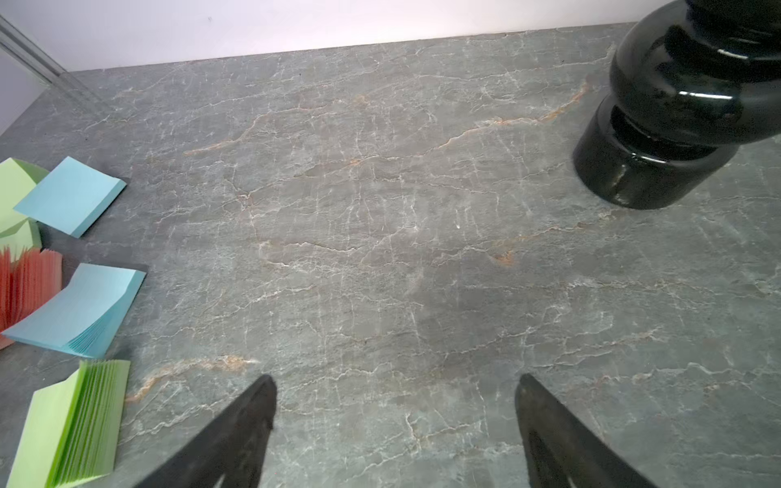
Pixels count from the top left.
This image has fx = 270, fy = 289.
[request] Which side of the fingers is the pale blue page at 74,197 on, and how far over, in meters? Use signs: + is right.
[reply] -0.377
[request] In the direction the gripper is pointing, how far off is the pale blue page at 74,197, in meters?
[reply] 0.241
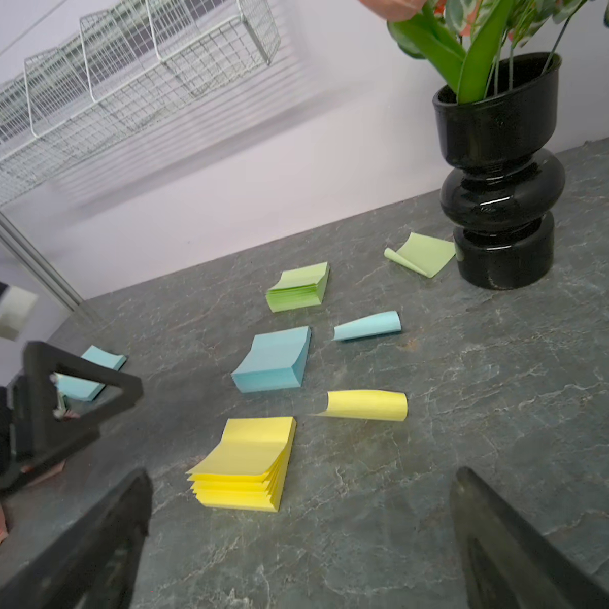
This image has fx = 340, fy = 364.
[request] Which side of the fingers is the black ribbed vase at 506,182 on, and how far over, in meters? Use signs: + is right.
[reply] 0.180
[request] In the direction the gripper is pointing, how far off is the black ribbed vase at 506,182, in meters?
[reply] 0.247
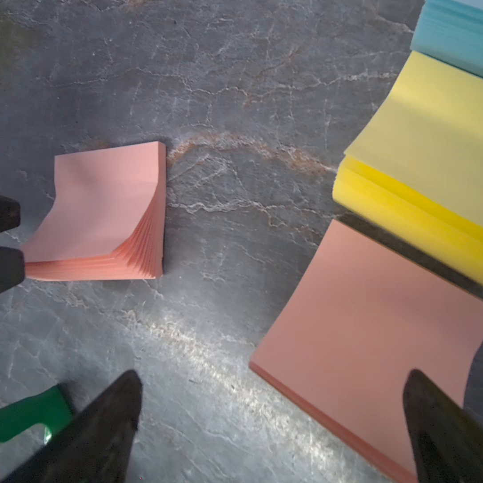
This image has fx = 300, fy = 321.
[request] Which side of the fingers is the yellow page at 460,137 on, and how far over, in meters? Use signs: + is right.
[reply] 0.085
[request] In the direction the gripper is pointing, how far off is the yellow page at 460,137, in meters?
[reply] 0.073
